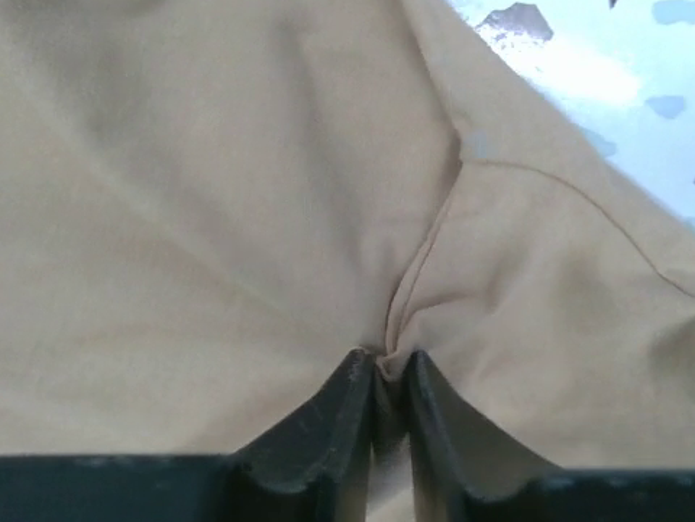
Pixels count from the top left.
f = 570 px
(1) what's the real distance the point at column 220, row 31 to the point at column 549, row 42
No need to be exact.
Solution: 8 cm
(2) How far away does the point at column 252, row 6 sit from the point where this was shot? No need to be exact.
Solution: 14 cm
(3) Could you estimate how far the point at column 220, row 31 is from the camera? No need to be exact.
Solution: 15 cm
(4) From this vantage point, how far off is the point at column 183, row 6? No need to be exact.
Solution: 15 cm
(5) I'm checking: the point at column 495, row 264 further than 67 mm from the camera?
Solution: yes
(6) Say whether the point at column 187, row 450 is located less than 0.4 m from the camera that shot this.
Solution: yes
